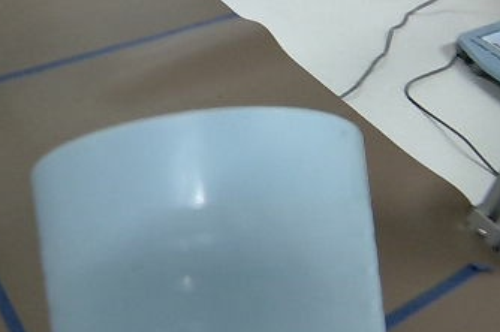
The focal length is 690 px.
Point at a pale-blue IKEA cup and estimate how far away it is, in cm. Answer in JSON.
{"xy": [208, 251], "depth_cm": 12.2}
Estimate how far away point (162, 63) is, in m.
0.74
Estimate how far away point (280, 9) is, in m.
1.06
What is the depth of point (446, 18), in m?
1.10
